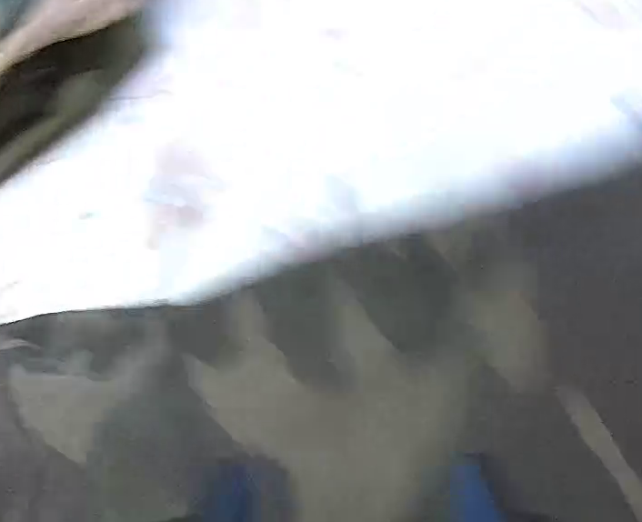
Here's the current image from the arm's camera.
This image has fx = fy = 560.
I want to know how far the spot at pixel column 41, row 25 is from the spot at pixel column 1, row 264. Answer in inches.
6.8 in
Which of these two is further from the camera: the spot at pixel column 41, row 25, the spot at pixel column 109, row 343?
the spot at pixel column 41, row 25
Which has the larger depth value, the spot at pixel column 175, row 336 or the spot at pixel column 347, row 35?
the spot at pixel column 347, row 35
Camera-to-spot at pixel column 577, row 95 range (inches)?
9.4 in
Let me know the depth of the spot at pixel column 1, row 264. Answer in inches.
14.4 in
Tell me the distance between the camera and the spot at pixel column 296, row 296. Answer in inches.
9.8 in
